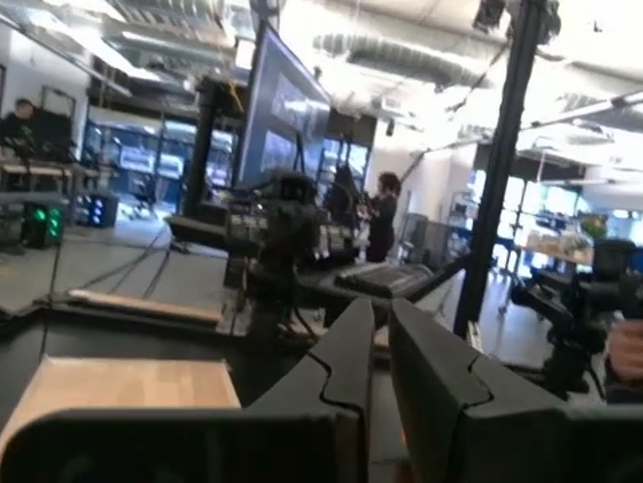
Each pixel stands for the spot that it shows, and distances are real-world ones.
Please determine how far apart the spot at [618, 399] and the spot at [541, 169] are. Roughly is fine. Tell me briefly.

Roughly 528 cm.

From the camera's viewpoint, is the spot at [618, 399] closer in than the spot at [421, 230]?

Yep.

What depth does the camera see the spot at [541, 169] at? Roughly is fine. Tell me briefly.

Approximately 519 cm.

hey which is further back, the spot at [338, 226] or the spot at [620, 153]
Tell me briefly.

I'd go with the spot at [620, 153].

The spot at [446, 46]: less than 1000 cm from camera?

Yep.

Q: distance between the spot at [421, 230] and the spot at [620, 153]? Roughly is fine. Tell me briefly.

Close to 264 cm.

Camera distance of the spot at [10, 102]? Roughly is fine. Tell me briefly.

Around 496 cm.

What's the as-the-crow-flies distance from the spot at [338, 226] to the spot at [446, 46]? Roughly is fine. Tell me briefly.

Close to 437 cm.

